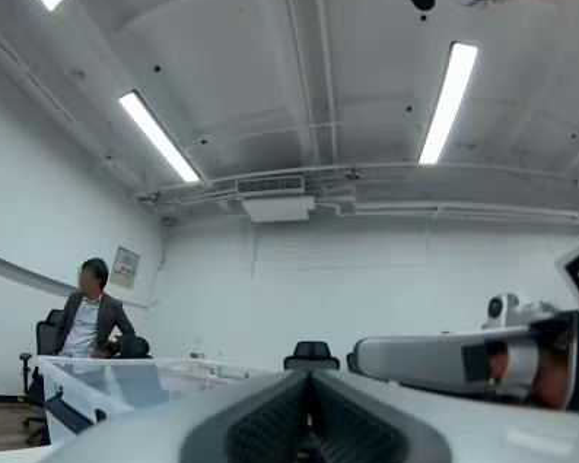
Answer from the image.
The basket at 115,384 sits 0.47 m from the camera.
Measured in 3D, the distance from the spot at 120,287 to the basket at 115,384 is 2.98 m.
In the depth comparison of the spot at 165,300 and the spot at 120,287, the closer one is the spot at 120,287.
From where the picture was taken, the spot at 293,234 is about 3.33 m away.
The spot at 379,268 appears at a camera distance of 2.85 m.
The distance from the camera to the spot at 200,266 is 3.35 m.
